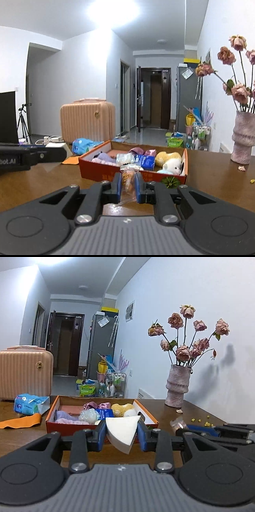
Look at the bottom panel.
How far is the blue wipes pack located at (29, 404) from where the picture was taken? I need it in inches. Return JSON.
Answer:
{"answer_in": 17.9}
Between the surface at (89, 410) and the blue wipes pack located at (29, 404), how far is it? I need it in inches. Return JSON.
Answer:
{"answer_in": 9.6}
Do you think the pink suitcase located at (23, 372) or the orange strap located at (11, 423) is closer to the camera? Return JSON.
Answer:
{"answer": "orange strap"}
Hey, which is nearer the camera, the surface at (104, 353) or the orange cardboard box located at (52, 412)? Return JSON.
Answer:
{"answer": "orange cardboard box located at (52, 412)"}
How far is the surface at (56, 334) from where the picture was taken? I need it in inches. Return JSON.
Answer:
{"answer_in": 162.9}
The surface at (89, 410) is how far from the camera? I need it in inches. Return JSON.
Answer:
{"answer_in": 18.1}
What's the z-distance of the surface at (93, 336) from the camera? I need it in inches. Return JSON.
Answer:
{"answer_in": 116.8}
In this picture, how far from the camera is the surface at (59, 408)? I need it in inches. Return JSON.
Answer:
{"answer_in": 19.8}
